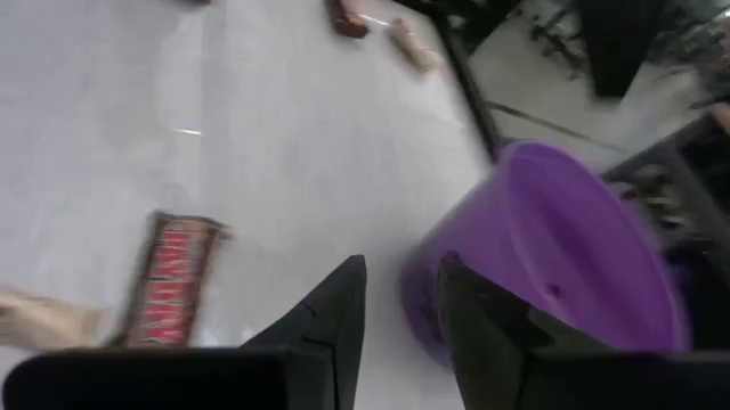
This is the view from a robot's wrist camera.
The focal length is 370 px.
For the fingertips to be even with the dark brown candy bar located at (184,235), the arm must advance 3.0 in.
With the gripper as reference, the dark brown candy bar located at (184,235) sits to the left.
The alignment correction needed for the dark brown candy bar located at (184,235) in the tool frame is 4.1 in to the left and 1.0 in down.
